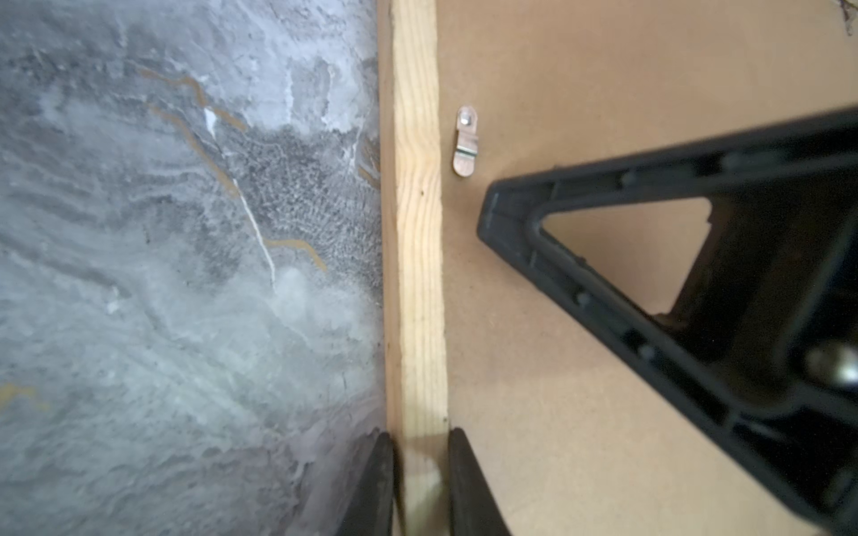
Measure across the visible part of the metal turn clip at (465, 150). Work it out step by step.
Actual size ≈ 2.4 cm
Opposite edges: (463, 177), (470, 106)
Apparent size = √((470 - 463)² + (177 - 106)²) = 71 px
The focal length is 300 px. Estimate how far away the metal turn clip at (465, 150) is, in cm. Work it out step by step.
Distance from the camera = focal length · actual size / apparent size = 300 · 2.4 / 71 = 10.1 cm
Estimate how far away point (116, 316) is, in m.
0.08
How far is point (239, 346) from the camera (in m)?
0.09
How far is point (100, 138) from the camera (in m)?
0.08
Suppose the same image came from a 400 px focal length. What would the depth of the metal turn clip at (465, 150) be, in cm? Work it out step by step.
Distance from the camera = focal length · actual size / apparent size = 400 · 2.4 / 71 = 13.5 cm
